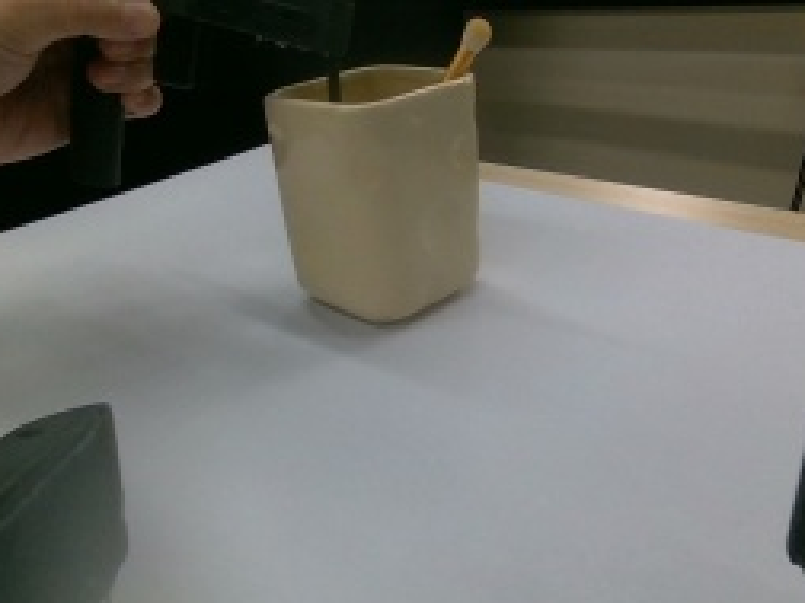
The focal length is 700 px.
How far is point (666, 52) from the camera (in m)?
1.349
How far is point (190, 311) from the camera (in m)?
0.397
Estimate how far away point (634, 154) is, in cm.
148.5
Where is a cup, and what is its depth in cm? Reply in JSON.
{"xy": [378, 193], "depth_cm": 31.3}
